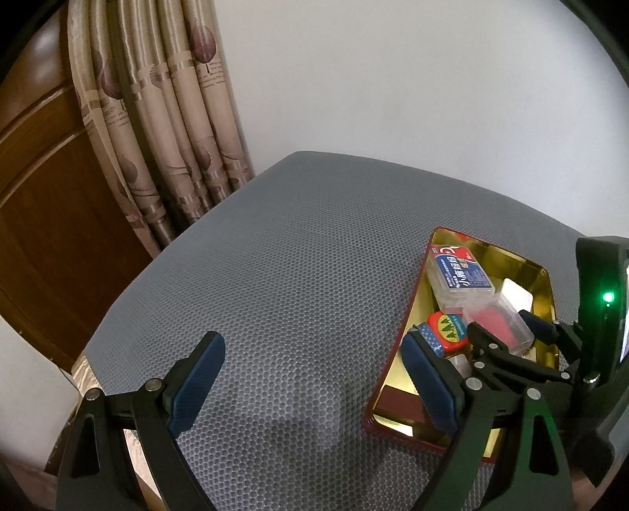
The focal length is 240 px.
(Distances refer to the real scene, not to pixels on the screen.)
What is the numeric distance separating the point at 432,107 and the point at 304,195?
1.048ft

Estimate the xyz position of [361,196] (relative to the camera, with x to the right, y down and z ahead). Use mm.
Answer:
(83, -118, 400)

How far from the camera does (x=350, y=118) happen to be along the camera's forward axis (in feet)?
1.528

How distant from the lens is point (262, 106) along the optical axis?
53.2cm

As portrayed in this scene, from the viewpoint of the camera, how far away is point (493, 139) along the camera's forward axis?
0.334 m

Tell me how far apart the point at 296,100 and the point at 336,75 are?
124 millimetres

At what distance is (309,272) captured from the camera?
0.292 metres

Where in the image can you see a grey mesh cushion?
(275, 275)

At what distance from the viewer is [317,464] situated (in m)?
0.148

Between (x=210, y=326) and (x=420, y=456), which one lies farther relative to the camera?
(x=210, y=326)

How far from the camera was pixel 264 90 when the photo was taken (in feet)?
1.617

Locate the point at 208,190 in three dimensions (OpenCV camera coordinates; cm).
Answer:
(-32.2, -22.9, 66.5)

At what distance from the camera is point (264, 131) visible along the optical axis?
0.591 m

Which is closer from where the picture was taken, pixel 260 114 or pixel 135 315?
pixel 135 315

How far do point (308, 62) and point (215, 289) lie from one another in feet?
1.672

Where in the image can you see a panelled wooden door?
[43, 204]

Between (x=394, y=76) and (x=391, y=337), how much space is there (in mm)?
477

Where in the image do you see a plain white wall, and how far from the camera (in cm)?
(413,79), 34.1 cm

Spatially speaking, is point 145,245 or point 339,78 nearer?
point 339,78

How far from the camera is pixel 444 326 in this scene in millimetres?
193
